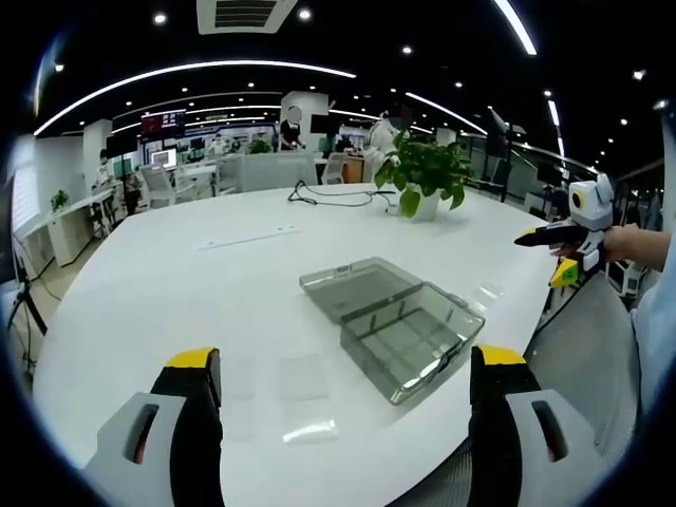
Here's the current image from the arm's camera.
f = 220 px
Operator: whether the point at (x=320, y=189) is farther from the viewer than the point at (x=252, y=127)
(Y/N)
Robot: N
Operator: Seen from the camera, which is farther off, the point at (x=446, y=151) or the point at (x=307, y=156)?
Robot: point at (x=307, y=156)
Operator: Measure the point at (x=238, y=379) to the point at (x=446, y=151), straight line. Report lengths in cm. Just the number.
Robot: 77.1
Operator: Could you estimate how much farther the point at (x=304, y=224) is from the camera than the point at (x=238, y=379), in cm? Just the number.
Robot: 43.6
